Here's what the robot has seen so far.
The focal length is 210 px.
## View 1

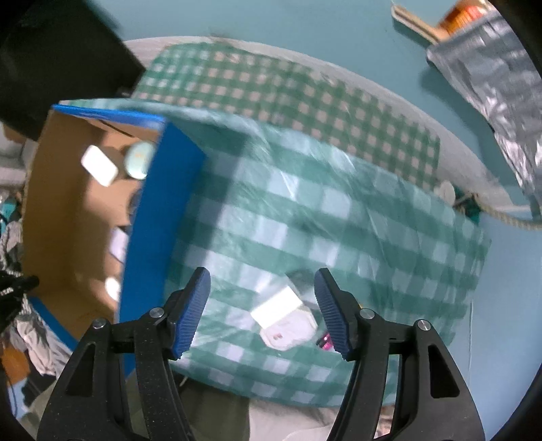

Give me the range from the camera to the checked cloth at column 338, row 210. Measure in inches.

9.3in.

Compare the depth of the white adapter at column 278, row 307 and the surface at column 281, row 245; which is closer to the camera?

The white adapter at column 278, row 307.

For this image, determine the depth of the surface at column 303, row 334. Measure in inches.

8.7in.

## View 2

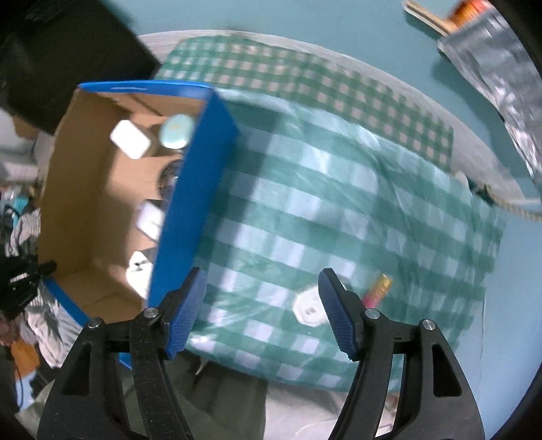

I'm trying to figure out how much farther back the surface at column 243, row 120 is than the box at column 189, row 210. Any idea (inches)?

2.0in.

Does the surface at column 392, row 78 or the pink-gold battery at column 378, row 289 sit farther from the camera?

The surface at column 392, row 78.

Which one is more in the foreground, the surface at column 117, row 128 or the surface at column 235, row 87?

The surface at column 117, row 128.

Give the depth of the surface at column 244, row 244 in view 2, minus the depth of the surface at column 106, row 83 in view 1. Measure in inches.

-13.3in.

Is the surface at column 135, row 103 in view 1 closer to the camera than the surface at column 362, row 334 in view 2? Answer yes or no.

No.

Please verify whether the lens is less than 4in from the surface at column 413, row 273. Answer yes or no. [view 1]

No.

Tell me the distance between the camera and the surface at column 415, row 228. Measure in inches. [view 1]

9.1in.

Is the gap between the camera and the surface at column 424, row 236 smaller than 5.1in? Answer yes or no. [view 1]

No.

